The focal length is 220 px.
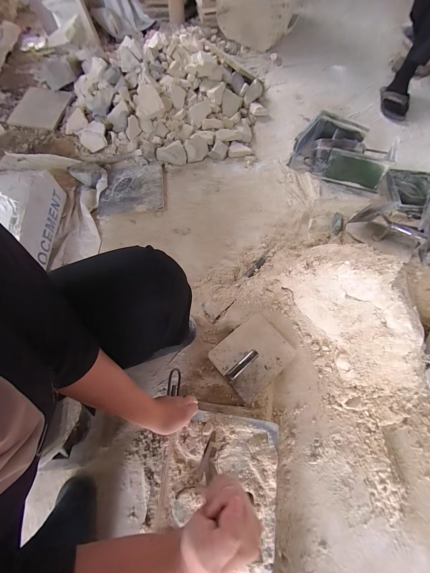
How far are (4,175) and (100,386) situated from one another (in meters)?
0.82

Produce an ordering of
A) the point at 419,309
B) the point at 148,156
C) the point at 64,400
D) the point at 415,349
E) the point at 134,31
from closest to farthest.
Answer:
the point at 64,400, the point at 415,349, the point at 419,309, the point at 148,156, the point at 134,31

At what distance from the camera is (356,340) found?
579 mm

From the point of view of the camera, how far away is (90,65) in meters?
1.00

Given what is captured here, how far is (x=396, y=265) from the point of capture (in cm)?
51.5

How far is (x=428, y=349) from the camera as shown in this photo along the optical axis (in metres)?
0.59

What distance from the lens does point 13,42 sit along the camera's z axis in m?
1.18

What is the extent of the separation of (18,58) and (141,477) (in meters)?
1.92

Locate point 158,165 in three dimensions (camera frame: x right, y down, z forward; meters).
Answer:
(-0.232, -0.496, 0.909)

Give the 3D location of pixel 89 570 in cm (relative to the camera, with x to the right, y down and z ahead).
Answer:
(-12.6, 28.4, 22.2)

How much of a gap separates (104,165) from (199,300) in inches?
27.61

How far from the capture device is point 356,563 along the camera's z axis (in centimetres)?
47.4

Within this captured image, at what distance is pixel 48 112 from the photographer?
1.02 metres

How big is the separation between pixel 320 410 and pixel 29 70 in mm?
1894

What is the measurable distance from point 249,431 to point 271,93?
1478 mm

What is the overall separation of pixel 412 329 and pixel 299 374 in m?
0.28

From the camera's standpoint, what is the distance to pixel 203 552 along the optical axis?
19.9cm

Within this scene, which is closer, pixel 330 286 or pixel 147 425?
pixel 147 425

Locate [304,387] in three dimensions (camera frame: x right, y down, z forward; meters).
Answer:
(0.245, 0.277, 0.610)

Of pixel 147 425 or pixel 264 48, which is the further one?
pixel 264 48

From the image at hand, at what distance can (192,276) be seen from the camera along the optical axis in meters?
0.73

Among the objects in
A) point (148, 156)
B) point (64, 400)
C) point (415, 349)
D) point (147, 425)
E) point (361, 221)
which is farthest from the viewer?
point (148, 156)
